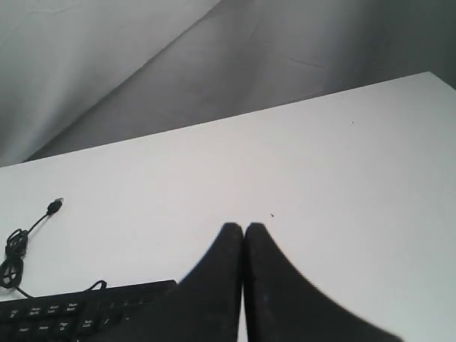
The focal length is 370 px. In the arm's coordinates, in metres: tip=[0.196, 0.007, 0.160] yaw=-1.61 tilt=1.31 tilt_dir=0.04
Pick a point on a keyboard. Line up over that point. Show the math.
Keyboard: pixel (52, 327)
Spot straight below the gripper: below the picture
Gap right in the picture ≈ -0.199 m
Gap up in the picture ≈ 0.096 m
Picture right, in the arm's axes = (cos(yaw), sin(yaw)) = (cos(-1.61), sin(-1.61)) = (-0.039, -0.999)
Picture up, in the arm's axes = (-sin(yaw), cos(yaw)) = (0.999, -0.039)
Move = gap right × picture right + gap up × picture up = -0.199 × (-0.039, -0.999) + 0.096 × (0.999, -0.039) = (0.104, 0.195) m
Target = tip + move = (0.196, 0.007) + (0.104, 0.195) = (0.300, 0.202) m
Length of the move = √(0.104² + 0.195²) = 0.221 m
Lined up before the move (within 0.02 m)? 0.221 ≥ 0.02, so no
